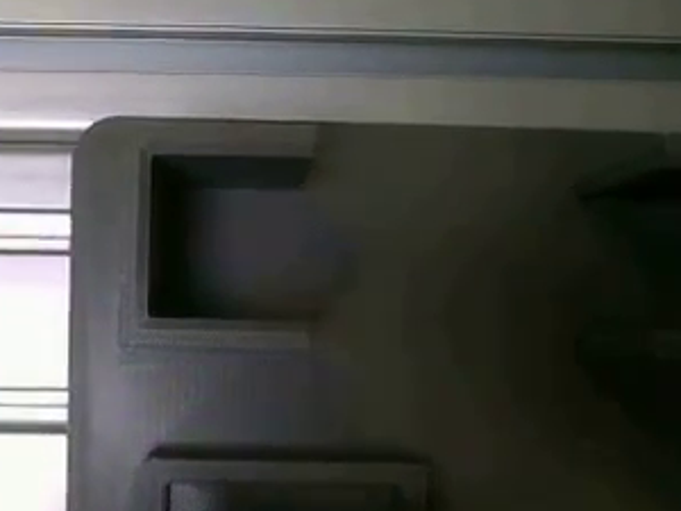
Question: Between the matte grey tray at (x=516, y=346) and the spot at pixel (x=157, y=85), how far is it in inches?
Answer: 3.8 inches

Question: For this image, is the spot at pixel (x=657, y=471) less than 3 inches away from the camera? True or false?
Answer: false

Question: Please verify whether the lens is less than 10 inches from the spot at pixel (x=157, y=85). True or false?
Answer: true

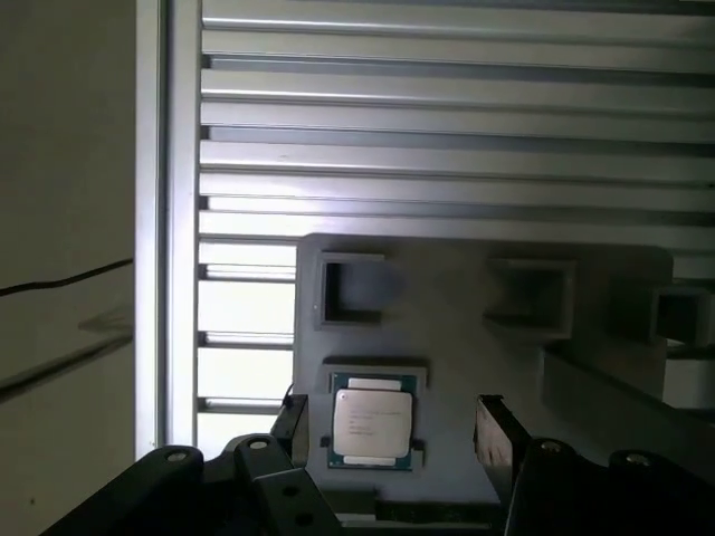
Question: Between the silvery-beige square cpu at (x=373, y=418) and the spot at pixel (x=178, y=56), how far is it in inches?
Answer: 9.1 inches

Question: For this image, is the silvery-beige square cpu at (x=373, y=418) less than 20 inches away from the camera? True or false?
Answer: true

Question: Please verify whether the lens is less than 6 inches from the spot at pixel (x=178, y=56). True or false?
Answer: false

